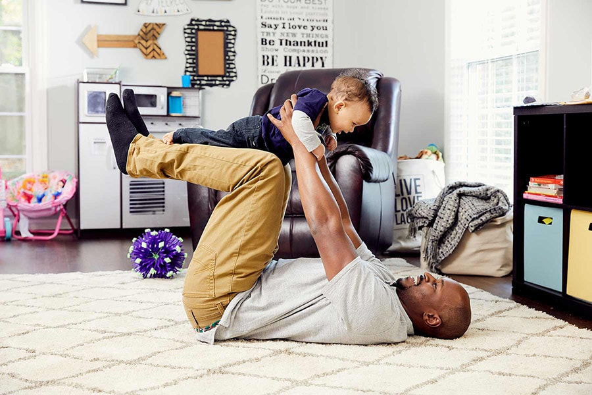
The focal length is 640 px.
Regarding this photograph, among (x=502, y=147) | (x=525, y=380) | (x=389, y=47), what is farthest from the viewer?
(x=389, y=47)

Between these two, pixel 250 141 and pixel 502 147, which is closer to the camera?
pixel 250 141

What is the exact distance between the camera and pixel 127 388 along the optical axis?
1690mm

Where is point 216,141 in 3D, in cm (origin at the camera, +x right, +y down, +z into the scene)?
(-28, -20, 228)

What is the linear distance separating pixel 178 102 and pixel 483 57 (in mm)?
2421

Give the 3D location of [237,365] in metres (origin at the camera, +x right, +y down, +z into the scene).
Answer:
(-0.17, 0.49, 1.89)

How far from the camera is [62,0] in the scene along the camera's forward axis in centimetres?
517

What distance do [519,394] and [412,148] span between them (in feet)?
11.2

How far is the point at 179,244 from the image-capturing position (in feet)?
10.8

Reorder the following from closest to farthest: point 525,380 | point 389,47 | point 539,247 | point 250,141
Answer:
1. point 525,380
2. point 250,141
3. point 539,247
4. point 389,47

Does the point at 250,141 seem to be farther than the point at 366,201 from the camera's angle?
No

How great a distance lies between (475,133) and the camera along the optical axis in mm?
4277

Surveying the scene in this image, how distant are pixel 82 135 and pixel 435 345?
361 cm

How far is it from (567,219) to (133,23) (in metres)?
3.93

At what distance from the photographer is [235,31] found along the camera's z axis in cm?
552

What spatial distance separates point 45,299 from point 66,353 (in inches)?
32.7

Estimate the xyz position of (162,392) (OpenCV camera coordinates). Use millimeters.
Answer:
(-346, 504, 1660)

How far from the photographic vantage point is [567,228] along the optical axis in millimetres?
2646

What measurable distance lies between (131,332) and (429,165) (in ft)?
8.24

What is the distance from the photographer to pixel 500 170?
3.99 meters

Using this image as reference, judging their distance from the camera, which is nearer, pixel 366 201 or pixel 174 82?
pixel 366 201

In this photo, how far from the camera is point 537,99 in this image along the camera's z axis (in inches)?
138

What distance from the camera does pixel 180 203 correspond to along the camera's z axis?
5184 millimetres
